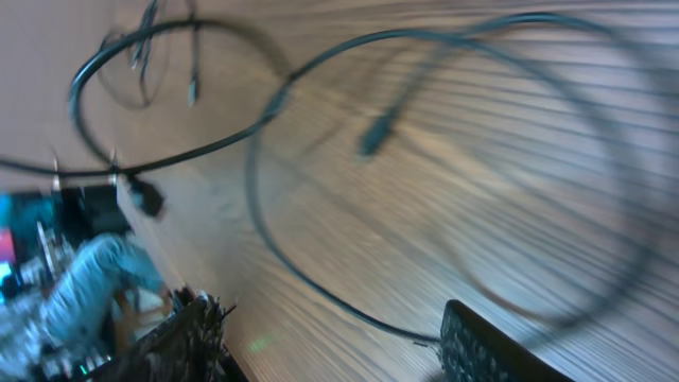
> Find the distance between the spot at x=527, y=328 and the camera.
Roughly 18.1 cm from the viewpoint.
> What depth does the camera see the spot at x=568, y=364 at?
Maybe 16.9 cm.
> Depth reading at the spot at x=609, y=51?
14.5 cm from the camera.
> how far away is the spot at x=324, y=120 from the camera in this shot
Approximately 27.6 cm.
